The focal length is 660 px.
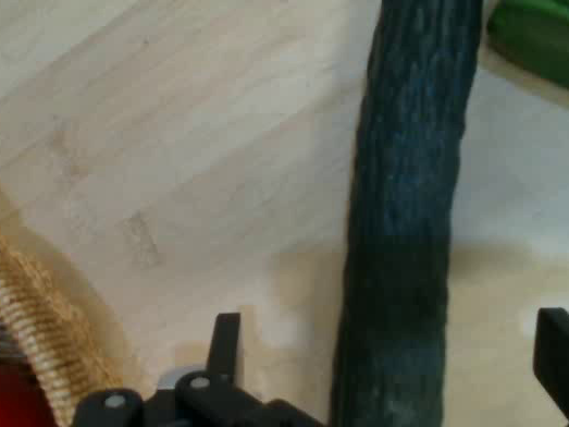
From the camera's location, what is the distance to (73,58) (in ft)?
0.888

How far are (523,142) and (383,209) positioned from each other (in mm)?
61

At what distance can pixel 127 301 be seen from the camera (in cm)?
26.6

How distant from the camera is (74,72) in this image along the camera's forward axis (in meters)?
0.270

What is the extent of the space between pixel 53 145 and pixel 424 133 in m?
0.153

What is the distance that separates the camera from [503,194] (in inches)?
9.38

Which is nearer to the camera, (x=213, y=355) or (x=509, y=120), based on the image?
(x=213, y=355)

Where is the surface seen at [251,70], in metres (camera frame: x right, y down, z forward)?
(-0.013, -0.056, 0.256)

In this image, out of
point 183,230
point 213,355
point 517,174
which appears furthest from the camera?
point 183,230

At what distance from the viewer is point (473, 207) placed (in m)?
0.240

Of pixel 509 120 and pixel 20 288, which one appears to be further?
pixel 509 120

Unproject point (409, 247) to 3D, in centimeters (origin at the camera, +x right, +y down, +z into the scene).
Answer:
(4.1, 1.1, 21.6)

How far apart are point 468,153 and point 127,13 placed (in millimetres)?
144

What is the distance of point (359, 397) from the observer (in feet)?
0.710

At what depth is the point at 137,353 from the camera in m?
0.265

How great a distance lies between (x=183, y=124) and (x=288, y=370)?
10.5 cm

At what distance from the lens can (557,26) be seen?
0.191 m

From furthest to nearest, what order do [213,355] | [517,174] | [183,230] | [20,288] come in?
1. [183,230]
2. [517,174]
3. [20,288]
4. [213,355]

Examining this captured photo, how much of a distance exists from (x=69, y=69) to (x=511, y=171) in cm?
17.8

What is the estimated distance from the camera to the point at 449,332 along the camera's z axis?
241mm

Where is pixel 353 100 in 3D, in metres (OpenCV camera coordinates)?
(0.026, -0.042, 0.249)

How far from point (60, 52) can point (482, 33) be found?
16.6 centimetres
